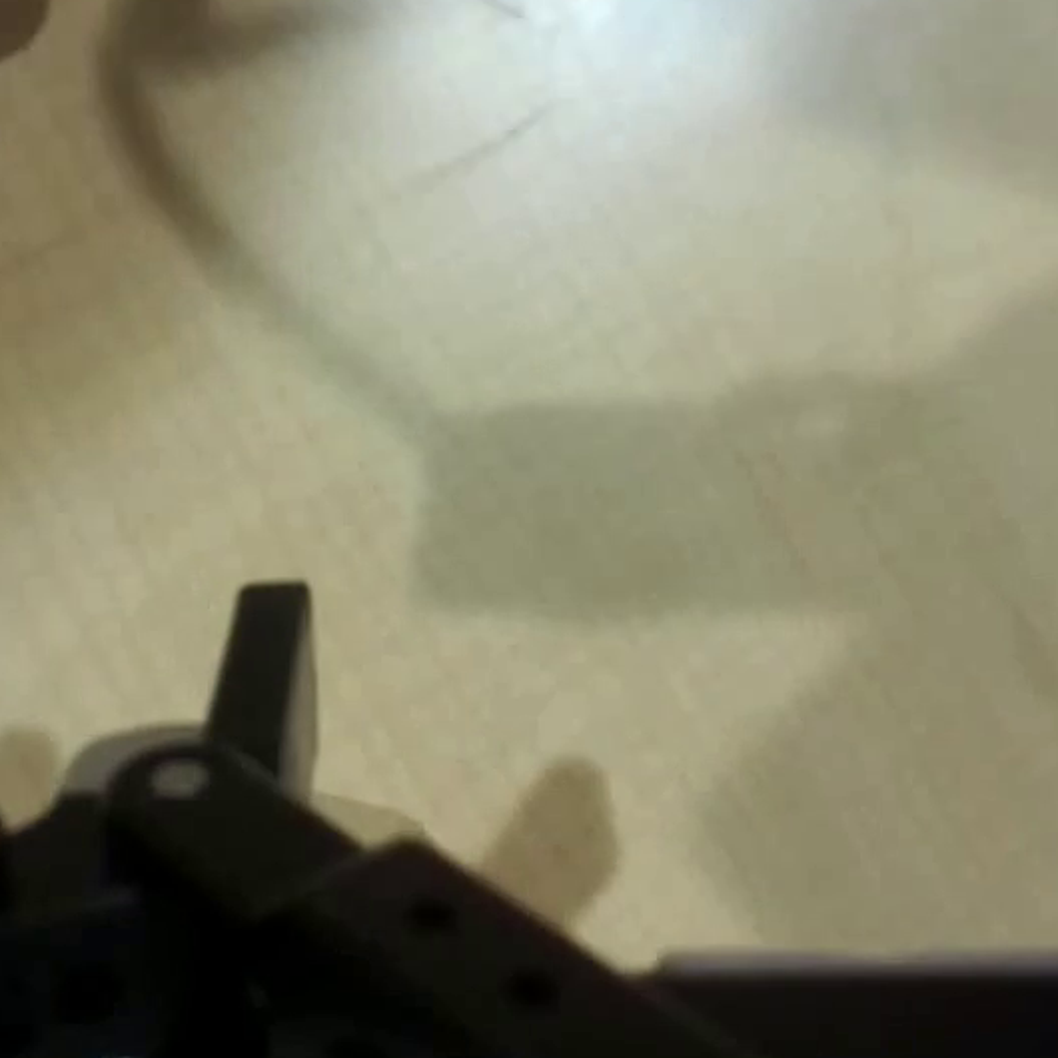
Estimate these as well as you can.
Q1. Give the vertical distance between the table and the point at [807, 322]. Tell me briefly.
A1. Its height is 0.000 metres.

